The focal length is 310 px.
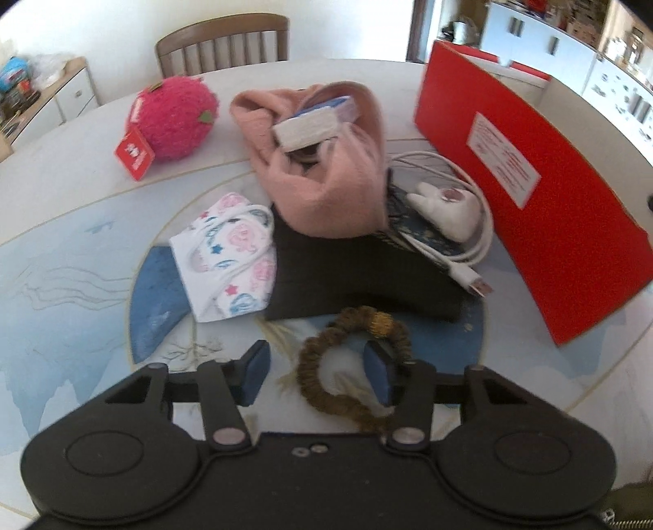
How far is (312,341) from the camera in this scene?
0.158 m

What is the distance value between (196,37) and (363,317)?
3.484 ft

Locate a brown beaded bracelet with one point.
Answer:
(355, 314)

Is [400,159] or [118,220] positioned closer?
[118,220]

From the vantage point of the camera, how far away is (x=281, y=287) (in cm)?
18.6

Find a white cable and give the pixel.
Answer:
(470, 261)

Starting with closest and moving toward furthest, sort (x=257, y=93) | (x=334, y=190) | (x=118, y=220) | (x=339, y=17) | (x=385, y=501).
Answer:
(x=385, y=501)
(x=334, y=190)
(x=118, y=220)
(x=257, y=93)
(x=339, y=17)

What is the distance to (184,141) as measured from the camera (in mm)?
244

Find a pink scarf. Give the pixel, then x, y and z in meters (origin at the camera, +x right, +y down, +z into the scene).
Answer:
(326, 191), at (0.003, -0.046, 0.159)

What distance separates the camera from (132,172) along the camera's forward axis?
9.70 inches

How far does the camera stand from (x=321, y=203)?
0.532 feet

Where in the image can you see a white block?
(306, 129)

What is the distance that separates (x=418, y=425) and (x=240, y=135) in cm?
31.2

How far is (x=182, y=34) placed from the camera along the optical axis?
26.27 inches

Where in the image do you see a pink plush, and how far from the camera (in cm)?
(175, 118), 22.4 cm

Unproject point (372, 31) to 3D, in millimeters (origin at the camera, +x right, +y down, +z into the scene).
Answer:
(210, -1003, 924)

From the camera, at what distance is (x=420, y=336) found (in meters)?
0.175

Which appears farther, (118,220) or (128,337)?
(118,220)

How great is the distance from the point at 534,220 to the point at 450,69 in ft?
0.529

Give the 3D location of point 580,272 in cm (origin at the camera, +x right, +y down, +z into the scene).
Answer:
(16.3, -0.4, 14.1)

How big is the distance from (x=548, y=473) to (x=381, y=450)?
0.038 meters

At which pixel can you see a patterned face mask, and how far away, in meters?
(229, 252), 0.205 meters

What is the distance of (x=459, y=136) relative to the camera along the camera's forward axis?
238 mm
